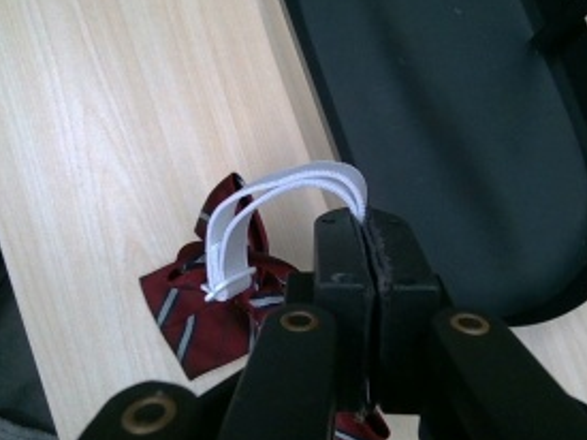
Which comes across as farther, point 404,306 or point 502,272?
point 502,272

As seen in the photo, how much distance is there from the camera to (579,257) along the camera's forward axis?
26.7 cm

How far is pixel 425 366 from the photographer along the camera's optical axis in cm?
7.3

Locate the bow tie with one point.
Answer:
(201, 312)

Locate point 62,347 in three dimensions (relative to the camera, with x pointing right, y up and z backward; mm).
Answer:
(-128, -71, -264)

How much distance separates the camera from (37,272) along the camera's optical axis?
267 mm

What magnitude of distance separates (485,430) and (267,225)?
22.1 cm

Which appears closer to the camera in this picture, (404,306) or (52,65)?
(404,306)

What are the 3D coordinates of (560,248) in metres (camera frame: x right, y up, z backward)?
(0.158, -0.017, -0.267)

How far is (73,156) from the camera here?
27.2cm

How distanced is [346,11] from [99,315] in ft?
0.750

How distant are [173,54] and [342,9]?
0.344 ft

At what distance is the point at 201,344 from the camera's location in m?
0.254

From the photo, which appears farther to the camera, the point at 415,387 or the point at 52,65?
the point at 52,65

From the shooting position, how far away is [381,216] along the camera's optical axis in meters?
0.105

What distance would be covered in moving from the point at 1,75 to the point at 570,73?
33.6cm

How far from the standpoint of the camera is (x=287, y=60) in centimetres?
27.7

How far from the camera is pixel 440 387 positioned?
67 millimetres
